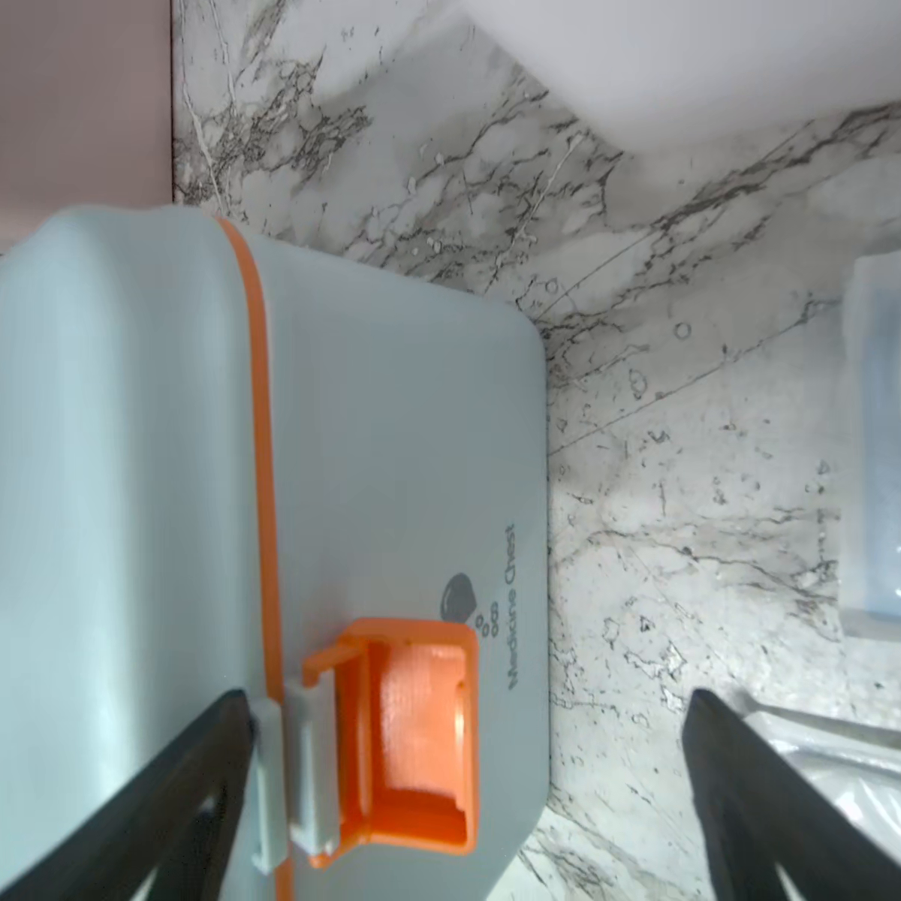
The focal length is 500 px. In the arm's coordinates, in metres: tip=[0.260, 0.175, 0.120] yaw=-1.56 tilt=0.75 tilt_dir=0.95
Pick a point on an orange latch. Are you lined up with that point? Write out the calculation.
Orange latch: at (403, 664)
Going straight down, the gripper lands at: (657, 577)
Error right in the image ≈ -0.019 m
Error up in the image ≈ 0.005 m (measured in the arm's xy plane; from this camera angle, the point appears below the landing spot)
Image right, in the arm's axes = (cos(yaw), sin(yaw)) = (cos(-1.56), sin(-1.56)) = (0.011, -1.000)
Image up, in the arm's axes = (-sin(yaw), cos(yaw)) = (1.000, 0.011)
Move = error right · image right + error up · image up = -0.019 · (0.011, -1.000) + 0.005 · (1.000, 0.011) = (0.005, 0.019) m
New position = tip + move = (0.260, 0.175) + (0.005, 0.019) = (0.265, 0.194) m
Length of the move = √(0.005² + 0.019²) = 0.01965 m
Lined up (within 0.02 m)? 0.01965 < 0.02, so yes
